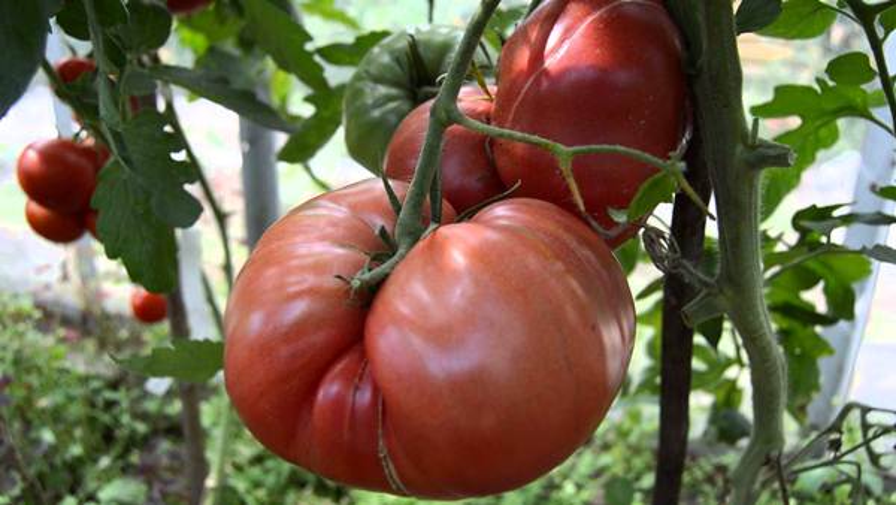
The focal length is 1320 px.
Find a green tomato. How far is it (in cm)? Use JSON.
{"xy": [393, 88], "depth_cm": 55.0}
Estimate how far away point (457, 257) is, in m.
0.39
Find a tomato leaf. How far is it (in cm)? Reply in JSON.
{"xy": [223, 94], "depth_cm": 59.5}
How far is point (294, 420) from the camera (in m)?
0.41
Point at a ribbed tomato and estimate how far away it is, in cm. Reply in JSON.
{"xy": [427, 345], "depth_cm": 38.0}
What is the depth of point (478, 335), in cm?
37.7
